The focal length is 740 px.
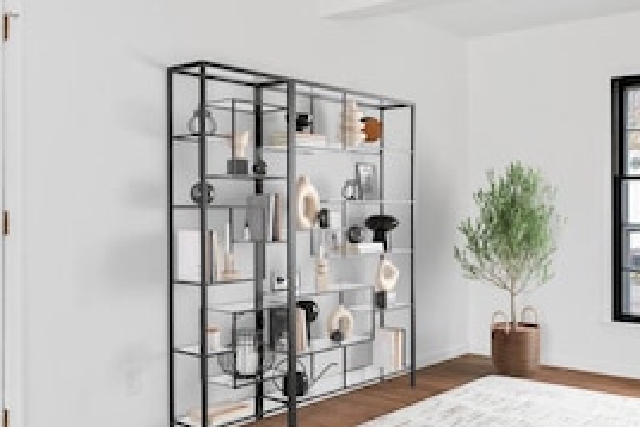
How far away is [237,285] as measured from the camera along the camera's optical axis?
443 centimetres

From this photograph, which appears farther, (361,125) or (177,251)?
(361,125)

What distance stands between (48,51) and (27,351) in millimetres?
1379

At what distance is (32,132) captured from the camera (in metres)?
3.51

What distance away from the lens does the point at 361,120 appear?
16.4 ft

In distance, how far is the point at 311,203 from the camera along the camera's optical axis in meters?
4.40

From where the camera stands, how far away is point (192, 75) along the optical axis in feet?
13.2

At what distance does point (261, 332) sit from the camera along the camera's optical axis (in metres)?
4.06

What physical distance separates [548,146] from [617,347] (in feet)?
5.35

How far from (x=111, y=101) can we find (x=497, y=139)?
132 inches

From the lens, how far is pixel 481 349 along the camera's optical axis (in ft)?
20.4

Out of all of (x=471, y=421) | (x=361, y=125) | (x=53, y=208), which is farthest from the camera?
(x=361, y=125)

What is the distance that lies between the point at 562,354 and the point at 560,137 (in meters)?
1.70

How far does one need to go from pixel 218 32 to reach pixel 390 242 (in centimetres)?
197

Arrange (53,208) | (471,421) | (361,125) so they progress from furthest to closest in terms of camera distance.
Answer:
(361,125)
(471,421)
(53,208)

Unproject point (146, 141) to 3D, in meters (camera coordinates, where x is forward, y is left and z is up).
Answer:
(3.95, 0.88, 0.37)

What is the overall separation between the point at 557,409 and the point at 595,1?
2.77 metres

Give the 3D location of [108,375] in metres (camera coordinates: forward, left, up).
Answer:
(3.79, 1.03, -0.80)

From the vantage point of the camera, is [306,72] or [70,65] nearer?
[70,65]

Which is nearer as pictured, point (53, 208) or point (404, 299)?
point (53, 208)

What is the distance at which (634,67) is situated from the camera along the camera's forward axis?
523 centimetres

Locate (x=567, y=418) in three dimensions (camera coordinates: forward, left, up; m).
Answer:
(4.23, -1.46, -1.21)

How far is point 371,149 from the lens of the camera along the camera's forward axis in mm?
5111
